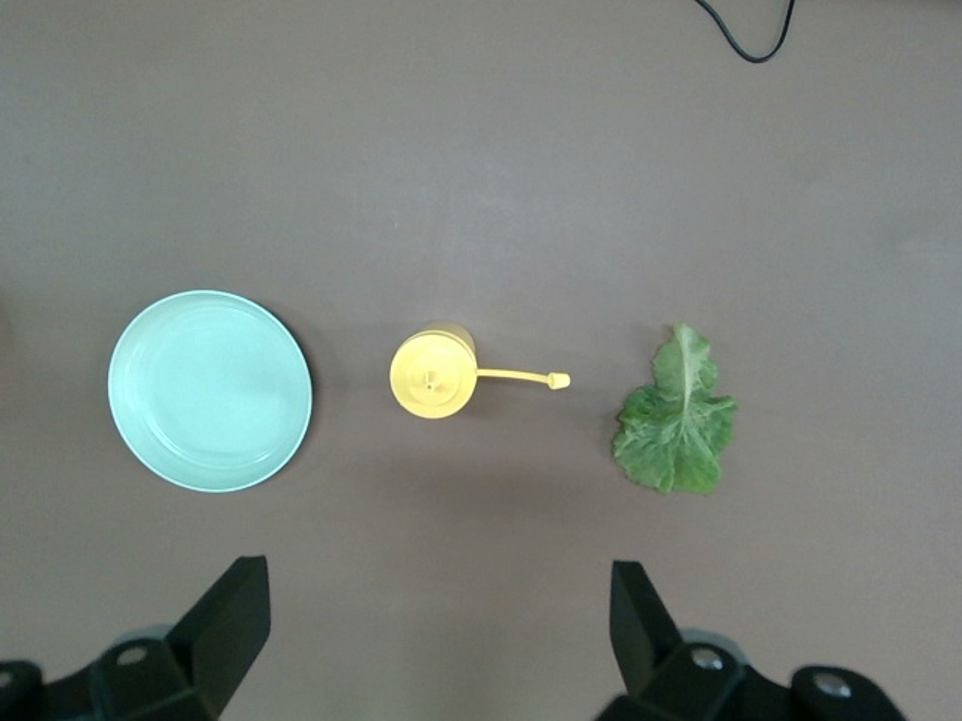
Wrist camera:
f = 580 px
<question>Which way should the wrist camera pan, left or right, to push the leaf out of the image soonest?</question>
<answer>Left</answer>
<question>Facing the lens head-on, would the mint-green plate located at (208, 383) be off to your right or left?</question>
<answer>Right</answer>
